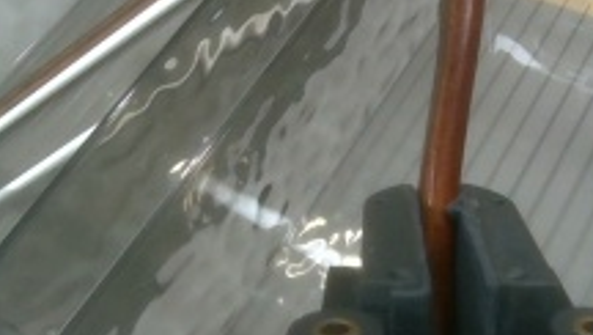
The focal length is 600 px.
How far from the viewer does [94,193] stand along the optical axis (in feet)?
0.658

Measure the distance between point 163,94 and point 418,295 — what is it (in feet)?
0.499

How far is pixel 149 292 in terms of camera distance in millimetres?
182

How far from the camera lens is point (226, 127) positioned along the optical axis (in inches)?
7.18

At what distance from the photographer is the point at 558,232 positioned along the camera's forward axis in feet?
0.689

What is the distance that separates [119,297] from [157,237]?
19mm

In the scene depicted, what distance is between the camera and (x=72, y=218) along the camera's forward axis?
0.197 m

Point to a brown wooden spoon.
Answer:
[462, 28]

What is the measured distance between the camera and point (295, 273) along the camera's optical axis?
0.232 meters

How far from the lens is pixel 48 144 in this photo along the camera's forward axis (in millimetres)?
300

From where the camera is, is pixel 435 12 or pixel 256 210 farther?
pixel 435 12

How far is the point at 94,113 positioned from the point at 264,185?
0.418 feet

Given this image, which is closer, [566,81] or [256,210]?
[256,210]

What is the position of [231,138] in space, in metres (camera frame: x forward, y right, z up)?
(0.186, -0.019, 0.009)

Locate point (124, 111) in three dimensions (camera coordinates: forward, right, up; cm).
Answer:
(19.9, -5.3, 1.7)

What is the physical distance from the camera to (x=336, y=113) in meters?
0.233

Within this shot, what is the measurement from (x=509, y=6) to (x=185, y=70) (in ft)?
0.488

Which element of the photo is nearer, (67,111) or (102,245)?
(102,245)
